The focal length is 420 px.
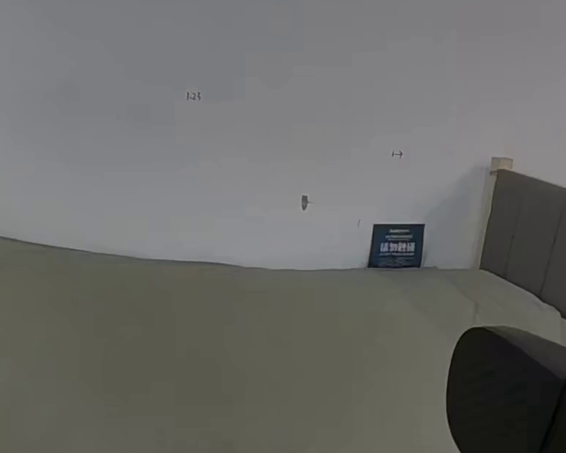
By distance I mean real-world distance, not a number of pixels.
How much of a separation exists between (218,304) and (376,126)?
67.7 centimetres

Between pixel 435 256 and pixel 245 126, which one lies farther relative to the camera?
pixel 435 256

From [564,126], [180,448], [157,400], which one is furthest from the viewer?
[564,126]

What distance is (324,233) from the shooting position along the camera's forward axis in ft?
4.169

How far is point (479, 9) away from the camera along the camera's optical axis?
3.733 feet

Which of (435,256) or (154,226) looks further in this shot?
(435,256)

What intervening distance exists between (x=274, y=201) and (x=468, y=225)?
665 mm

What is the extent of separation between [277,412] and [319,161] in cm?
75.5

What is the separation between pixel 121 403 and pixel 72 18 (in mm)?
1009

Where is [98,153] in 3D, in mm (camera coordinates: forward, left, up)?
(1105, 529, 194)

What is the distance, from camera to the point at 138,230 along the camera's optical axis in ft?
3.894

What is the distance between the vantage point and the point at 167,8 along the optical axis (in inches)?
39.72

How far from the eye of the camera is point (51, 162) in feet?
3.587

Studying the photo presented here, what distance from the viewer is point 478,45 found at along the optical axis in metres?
1.171

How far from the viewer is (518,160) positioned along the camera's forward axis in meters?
1.308

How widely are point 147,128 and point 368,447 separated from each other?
0.949 meters

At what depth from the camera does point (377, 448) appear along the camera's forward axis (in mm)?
566

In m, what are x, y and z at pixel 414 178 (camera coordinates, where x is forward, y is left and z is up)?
(1.264, -0.410, 0.134)

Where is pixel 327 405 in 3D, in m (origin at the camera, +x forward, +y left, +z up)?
(0.658, -0.078, -0.295)

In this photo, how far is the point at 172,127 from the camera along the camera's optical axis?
43.82 inches

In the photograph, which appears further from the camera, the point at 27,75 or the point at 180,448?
the point at 27,75

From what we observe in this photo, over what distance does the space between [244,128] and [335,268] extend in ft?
1.688

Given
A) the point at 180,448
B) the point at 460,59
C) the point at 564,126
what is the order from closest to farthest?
the point at 180,448 < the point at 460,59 < the point at 564,126
